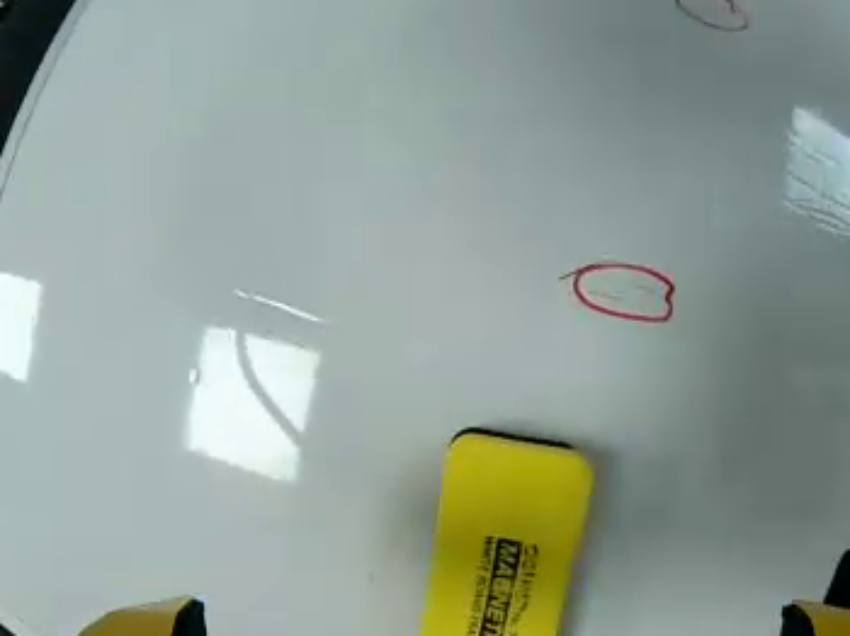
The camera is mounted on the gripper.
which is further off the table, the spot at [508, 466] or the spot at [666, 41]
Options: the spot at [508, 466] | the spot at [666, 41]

the spot at [508, 466]

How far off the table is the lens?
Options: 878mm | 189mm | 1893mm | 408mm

189mm

